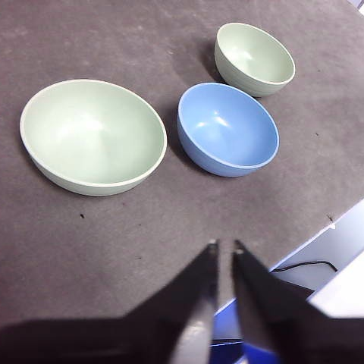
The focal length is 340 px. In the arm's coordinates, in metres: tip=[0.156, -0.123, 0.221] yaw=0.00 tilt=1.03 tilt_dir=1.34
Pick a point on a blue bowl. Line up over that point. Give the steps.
Blue bowl: at (227, 129)
Where the gripper would land: (134, 356)
Error right in the picture ≈ 0.085 m
Error up in the picture ≈ 0.298 m
Picture right, in the arm's axes = (cos(yaw), sin(yaw)) = (cos(0.00), sin(0.00)) = (1.000, 0.000)
Picture up, in the arm's axes = (-sin(yaw), cos(yaw)) = (0.000, 1.000)
Move = error right × picture right + error up × picture up = 0.085 × (1.000, 0.000) + 0.298 × (0.000, 1.000) = (0.085, 0.298) m
Goal = tip + move = (0.156, -0.123) + (0.085, 0.298) = (0.241, 0.175) m
Distance to move = √(0.085² + 0.298²) = 0.310 m
Lined up before moving (within 0.02 m)? 0.310 ≥ 0.02, so no
